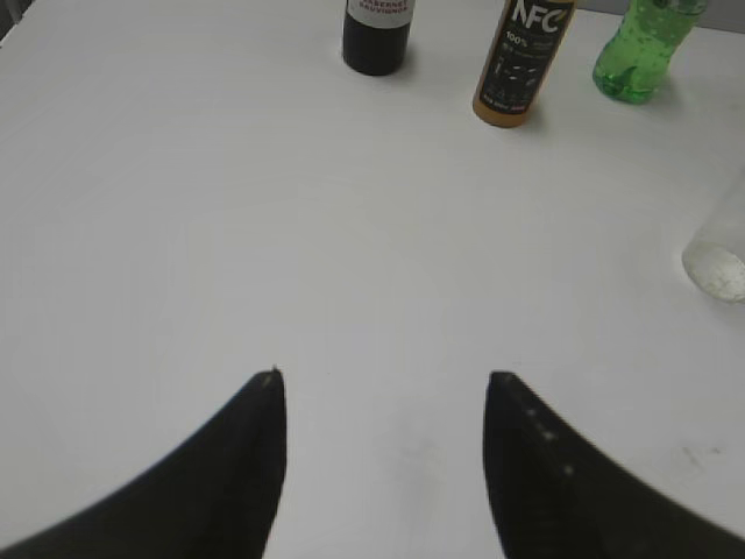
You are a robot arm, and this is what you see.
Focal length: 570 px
Is the bottle at pixel (531, 29) on the left or right of the gripper as seen in the photo?
Right.
In gripper-forward terms, how far away is the bottle at pixel (531, 29) from the tips (inches)?
Roughly 14.7 in.
